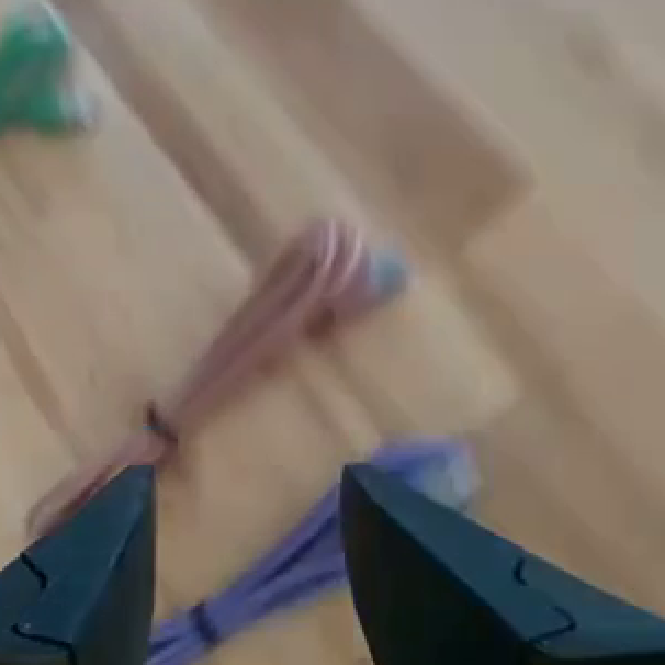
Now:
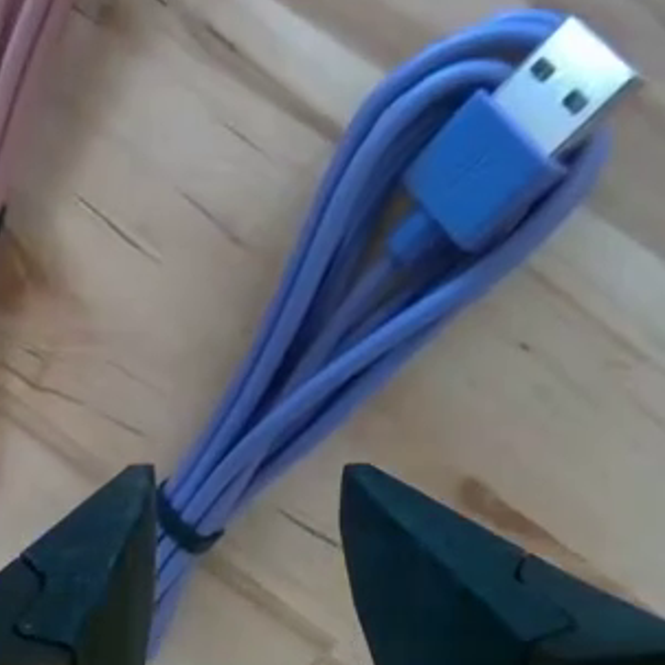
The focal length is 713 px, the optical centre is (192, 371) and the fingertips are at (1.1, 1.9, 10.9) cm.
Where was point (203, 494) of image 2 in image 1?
[225, 613]
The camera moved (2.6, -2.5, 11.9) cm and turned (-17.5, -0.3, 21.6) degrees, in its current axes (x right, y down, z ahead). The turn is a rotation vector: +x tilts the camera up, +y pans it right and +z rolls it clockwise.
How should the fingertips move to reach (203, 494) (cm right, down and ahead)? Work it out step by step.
In image 1: (225, 613)
Lens distortion: small
Without the rotation = (225, 613) rotated by (17.5, 0.3, -21.6) degrees = (270, 363)
Parallax in y = 363 − 494 = -131 px
Pixels from centre = 363 − 371 = -8 px
Depth = (focal length × move down − pixels from centre × move ahead) ÷ parallax = (713 × (-2.5) − (-8) × 11.9) ÷ (-131) = (-1782.5 − (-95.2)) ÷ (-131) = -1687.3 ÷ (-131) = 12.9 cm
Right of the camera = (x − centre x) × depth ÷ focal length = (203 − 192) × 12.9 ÷ 713 = 0.2 cm
Down from the camera = (y − centre y) × depth ÷ focal length = (494 − 371) × 12.9 ÷ 713 = 2.2 cm
Offset = (right, down, depth) − fingertips = (0.2, 2.2, 12.9) − (1.1, 1.9, 10.9) = (-0.9, 0.3, 2.0) cm
Between the fingers? no
